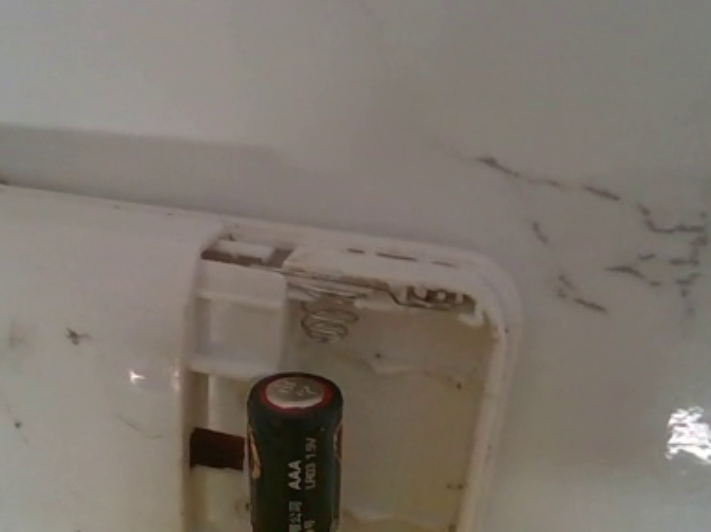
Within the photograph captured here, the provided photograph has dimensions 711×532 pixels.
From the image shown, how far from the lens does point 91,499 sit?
3.55 inches

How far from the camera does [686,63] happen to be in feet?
0.262

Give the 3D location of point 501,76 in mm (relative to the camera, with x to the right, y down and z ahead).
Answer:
(16, -21, 83)

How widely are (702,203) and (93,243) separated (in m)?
0.069

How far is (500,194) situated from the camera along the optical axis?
0.286ft

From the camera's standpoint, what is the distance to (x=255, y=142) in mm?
90

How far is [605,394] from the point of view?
92mm

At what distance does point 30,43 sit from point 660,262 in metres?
0.082

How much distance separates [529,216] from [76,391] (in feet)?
0.190

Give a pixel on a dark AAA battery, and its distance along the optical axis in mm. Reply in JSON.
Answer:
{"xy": [293, 494], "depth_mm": 75}

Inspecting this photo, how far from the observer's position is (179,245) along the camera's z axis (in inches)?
3.21

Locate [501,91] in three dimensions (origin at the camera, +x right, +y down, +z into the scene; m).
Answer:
(0.016, -0.020, 0.084)

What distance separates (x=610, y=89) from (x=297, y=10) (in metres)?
0.036

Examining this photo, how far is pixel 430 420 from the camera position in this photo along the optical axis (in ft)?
0.300

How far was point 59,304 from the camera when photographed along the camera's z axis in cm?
8.2
